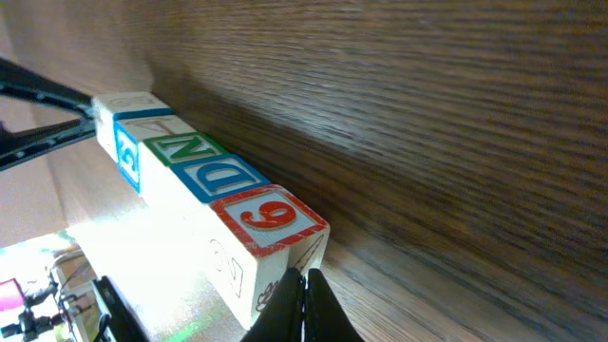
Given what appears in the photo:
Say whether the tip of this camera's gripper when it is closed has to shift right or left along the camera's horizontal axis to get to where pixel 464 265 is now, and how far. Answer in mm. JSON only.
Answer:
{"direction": "right", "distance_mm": 41}

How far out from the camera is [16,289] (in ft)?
6.32

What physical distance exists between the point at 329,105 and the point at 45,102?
0.16 m

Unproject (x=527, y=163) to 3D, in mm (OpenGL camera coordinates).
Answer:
(45, 1, -61)

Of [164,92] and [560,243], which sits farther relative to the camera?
[164,92]

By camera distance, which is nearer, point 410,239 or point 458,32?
point 458,32

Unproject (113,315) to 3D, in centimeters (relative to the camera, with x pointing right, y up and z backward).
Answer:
(-27.2, -21.1, -44.1)

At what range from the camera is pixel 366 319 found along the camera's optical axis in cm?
10.5

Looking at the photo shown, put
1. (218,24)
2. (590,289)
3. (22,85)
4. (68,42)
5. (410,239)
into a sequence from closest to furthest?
(590,289)
(410,239)
(218,24)
(22,85)
(68,42)

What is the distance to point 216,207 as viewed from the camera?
0.10 meters

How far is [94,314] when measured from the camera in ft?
5.98

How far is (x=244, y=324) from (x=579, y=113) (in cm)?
9.8

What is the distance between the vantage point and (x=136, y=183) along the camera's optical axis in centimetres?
14.5

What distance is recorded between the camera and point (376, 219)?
0.09 m

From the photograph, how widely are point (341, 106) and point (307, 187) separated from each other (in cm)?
3.2

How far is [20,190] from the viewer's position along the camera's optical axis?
68.4 centimetres

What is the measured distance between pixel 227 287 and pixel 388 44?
0.09 metres

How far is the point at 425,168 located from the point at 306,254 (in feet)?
0.14

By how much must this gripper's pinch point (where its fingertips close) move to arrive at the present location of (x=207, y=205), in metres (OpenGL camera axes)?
(-0.029, 0.024, -0.001)

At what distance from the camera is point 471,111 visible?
6.6 cm

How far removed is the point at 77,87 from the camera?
310 mm

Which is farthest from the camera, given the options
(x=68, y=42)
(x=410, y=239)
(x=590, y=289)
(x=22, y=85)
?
(x=68, y=42)

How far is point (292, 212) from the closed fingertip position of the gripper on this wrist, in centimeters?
2.2

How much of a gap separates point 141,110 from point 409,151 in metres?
0.14

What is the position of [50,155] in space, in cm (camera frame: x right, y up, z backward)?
(-50.4, 3.0, -61.4)

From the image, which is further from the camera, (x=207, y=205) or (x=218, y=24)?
(x=218, y=24)

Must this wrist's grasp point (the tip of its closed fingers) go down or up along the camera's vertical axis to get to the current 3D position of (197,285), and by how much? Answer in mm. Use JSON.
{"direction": "down", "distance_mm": 45}
